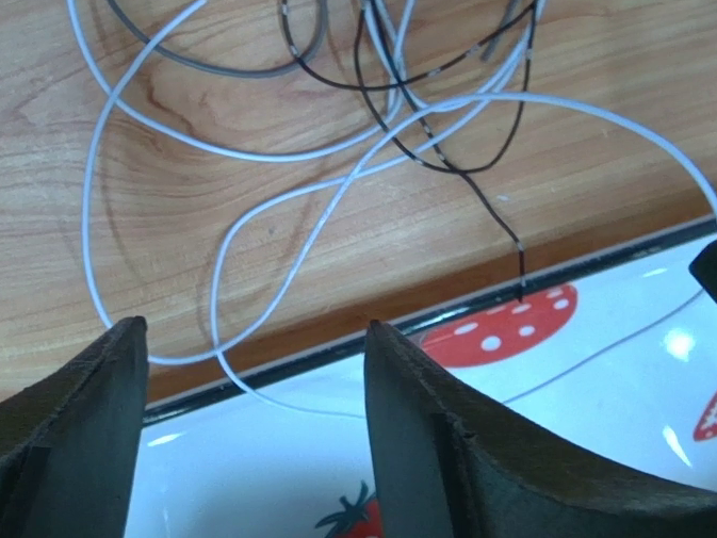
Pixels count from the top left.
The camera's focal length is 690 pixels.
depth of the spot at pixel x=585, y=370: 30 cm.
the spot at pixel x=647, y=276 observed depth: 29 cm.
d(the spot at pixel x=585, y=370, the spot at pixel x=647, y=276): 5 cm.
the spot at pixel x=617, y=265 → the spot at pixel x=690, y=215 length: 4 cm.
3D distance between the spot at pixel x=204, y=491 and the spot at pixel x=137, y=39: 18 cm.
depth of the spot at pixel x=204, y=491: 28 cm.
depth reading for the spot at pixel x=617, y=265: 26 cm.
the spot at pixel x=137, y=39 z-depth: 20 cm.
